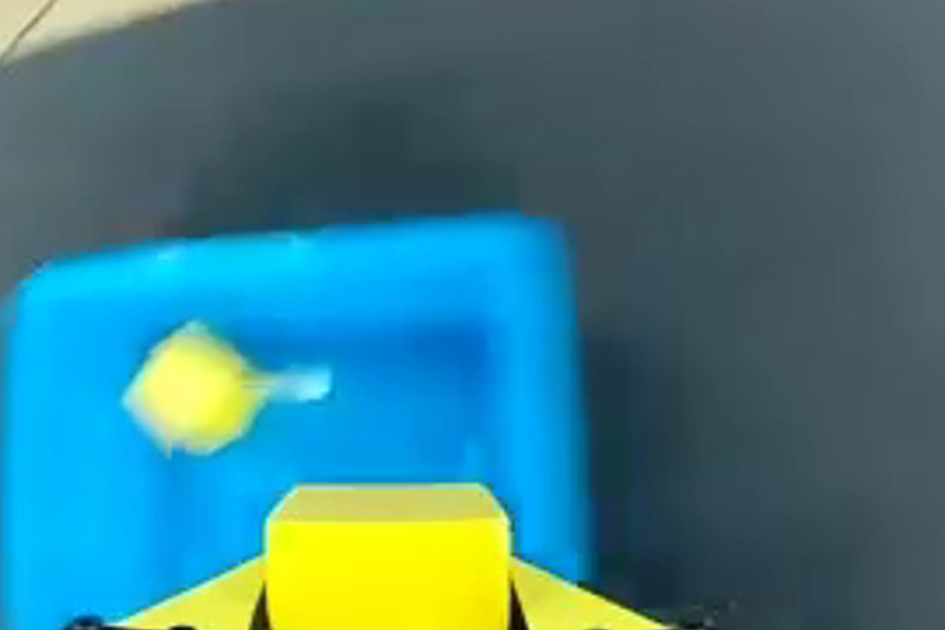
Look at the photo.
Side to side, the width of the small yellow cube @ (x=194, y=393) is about 4.4 cm.
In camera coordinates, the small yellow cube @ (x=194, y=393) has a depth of 25.6 cm.
